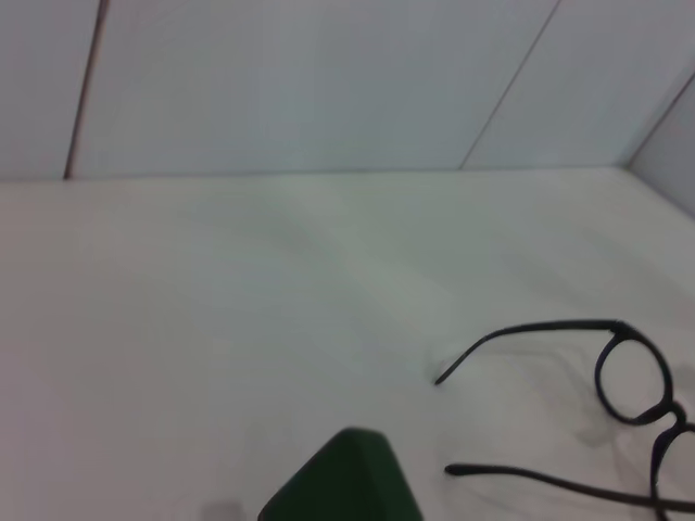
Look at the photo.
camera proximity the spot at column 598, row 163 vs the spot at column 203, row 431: the spot at column 203, row 431
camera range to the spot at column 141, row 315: 34 cm
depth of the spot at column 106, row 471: 27 cm
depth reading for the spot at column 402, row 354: 41 cm
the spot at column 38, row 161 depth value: 38 cm
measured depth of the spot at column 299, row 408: 34 cm
